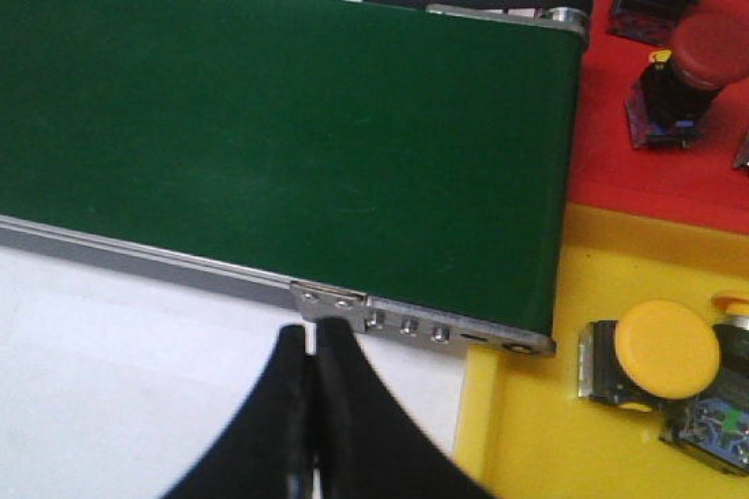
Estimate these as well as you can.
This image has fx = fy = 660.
[request] What about the yellow tray seen at (x=538, y=445), within 100 millimeters of the jaw tips?
1. No
2. Yes
[reply] 1
[request] What about the yellow button seen at (x=665, y=344), within 300 millimeters of the jaw tips?
1. Yes
2. No
[reply] 1
[request] What about the red pushbutton seen at (x=711, y=40), within 200 millimeters of the jaw tips?
1. No
2. Yes
[reply] 1
[request] What about the red tray seen at (x=692, y=186), within 600 millimeters of the jaw tips?
1. Yes
2. No
[reply] 1
